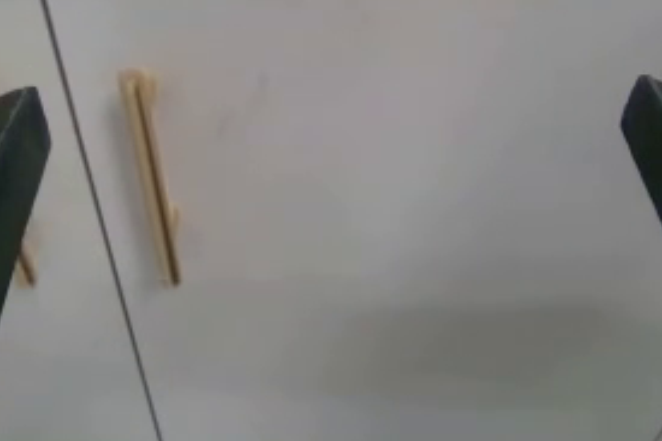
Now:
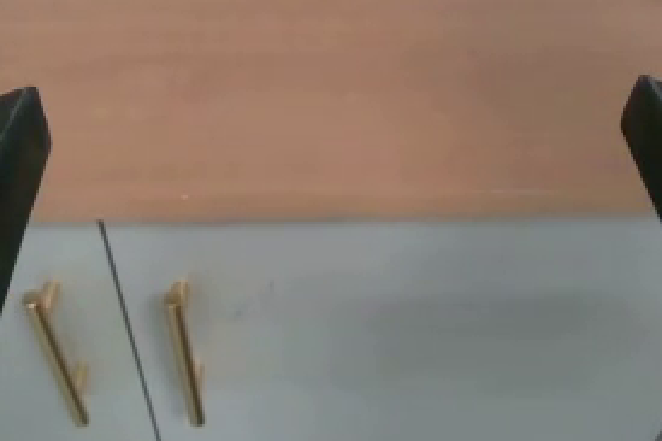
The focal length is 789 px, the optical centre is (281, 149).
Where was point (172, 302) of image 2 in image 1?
[133, 92]
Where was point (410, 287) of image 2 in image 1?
[444, 72]
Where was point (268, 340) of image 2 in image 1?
[260, 169]
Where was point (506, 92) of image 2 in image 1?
out of view
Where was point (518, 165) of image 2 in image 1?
out of view
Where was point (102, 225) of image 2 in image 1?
out of view
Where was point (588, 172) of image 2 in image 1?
out of view
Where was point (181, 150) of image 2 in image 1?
out of view
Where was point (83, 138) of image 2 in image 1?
out of view
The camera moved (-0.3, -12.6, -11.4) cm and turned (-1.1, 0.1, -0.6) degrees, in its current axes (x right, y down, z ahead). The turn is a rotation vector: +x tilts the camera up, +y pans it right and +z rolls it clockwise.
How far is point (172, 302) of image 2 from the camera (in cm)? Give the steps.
In image 1: (133, 92)
Lens distortion: small
With the camera's turn undone = (133, 92) rotated by (1.1, -0.1, 0.6) degrees = (132, 75)
Parallax in y = 75 - 302 = -227 px
Pixels from centre = 75 - 149 = -74 px
Depth = (focal length * move down - pixels from centre * move ahead) / parallax = (789 * (-12.6) - (-74) * (-11.4)) / (-227) = (-9941.4 - 843.6) / (-227) = -10785 / (-227) = 47.5 cm
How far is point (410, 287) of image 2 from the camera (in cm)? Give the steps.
In image 1: (444, 72)
Lens distortion: small
With the camera's turn undone = (444, 72) rotated by (1.1, -0.1, 0.6) degrees = (444, 58)
Parallax in y = 58 - 287 = -229 px
Pixels from centre = 58 - 149 = -91 px
Depth = (focal length * move down - pixels from centre * move ahead) / parallax = (789 * (-12.6) - (-91) * (-11.4)) / (-229) = (-9941.4 - 1037.4) / (-229) = -10978.8 / (-229) = 47.9 cm
